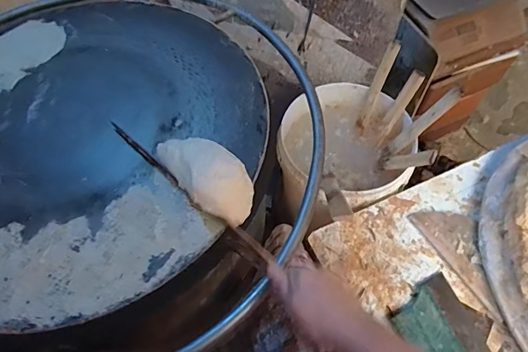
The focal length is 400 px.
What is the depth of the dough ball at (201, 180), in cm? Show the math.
Endpoints: (161, 142), (243, 223)
True size ~ 16.3 cm
Size in the image = sqrt((243 - 161)**2 + (223 - 142)**2) = 115 px
Distance = focal length * true size / size in the image = 400 * 16.3 / 115 = 56.7 cm
